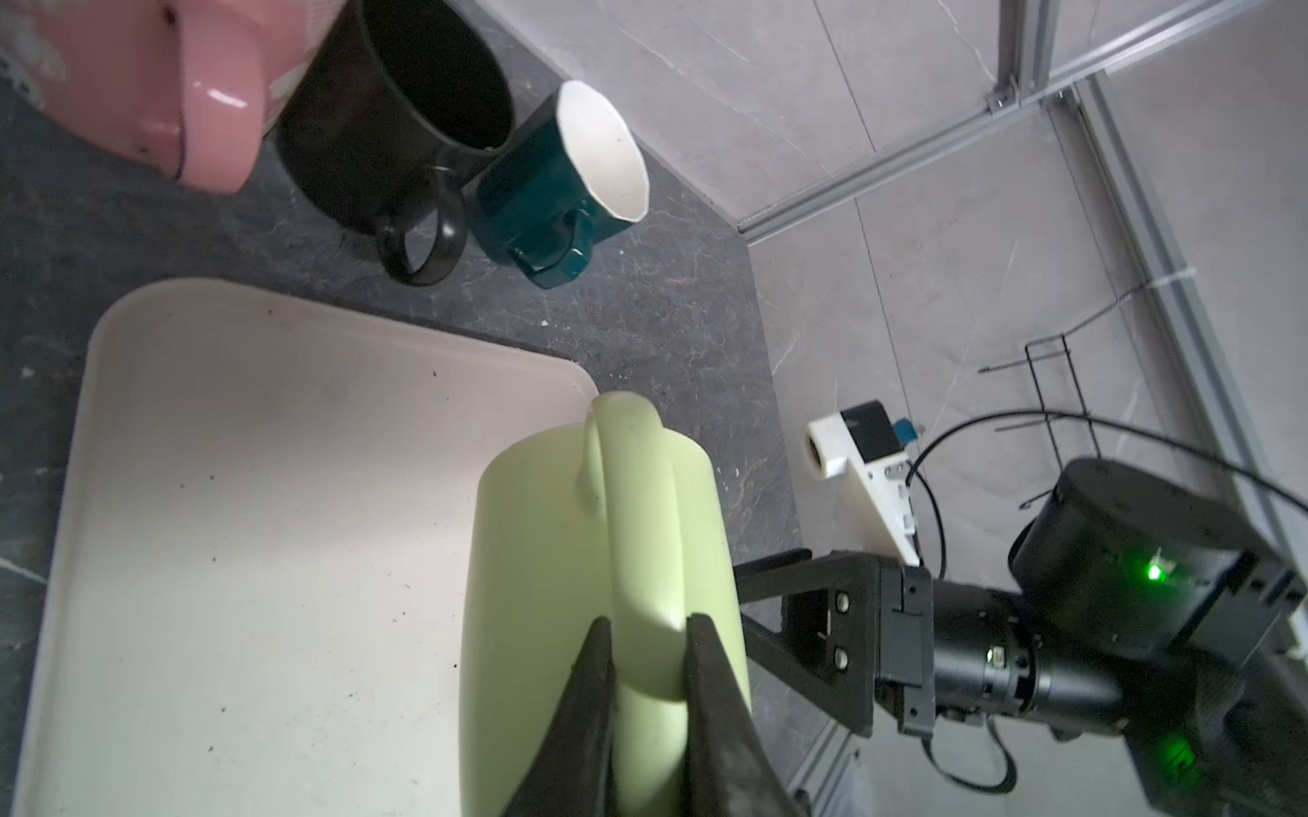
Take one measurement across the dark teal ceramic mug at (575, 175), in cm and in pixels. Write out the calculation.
Real size ≈ 12.7 cm
Edge pixels: (491, 258), (626, 127)
Size in pixels = √((626 - 491)² + (258 - 127)²) = 188 px
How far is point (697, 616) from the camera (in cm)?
8.4
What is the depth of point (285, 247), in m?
0.23
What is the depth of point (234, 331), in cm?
20.6
